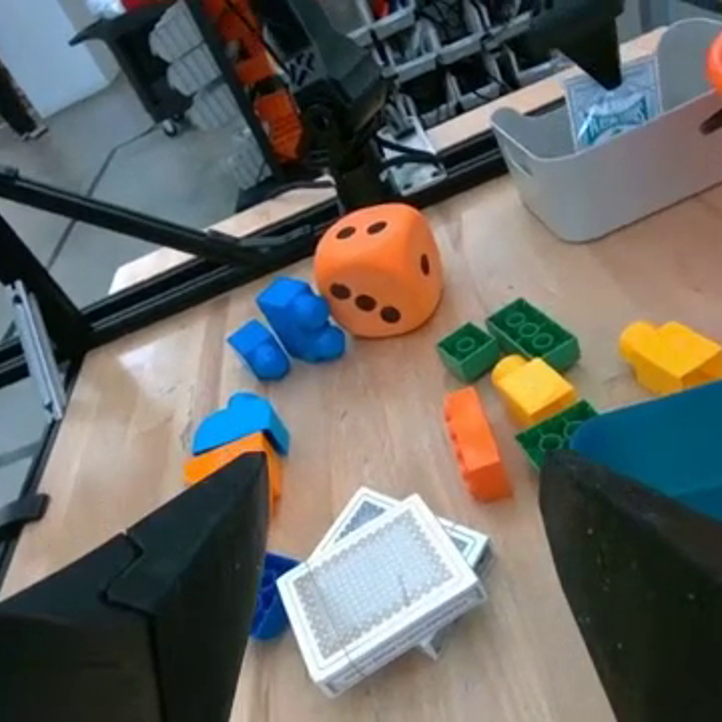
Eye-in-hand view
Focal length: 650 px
Prompt: gripper left or right of the small green brick at column 530, row 333?
Response: Left

Prompt: Which horizontal direction in the frame leads the orange die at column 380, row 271 to the small green brick at column 530, row 333?
Response: Right

Prompt: Quick check: if the gripper pushes 8.6in straight ahead, do the fingertips stop short of the small green brick at column 530, row 333?
Response: Yes

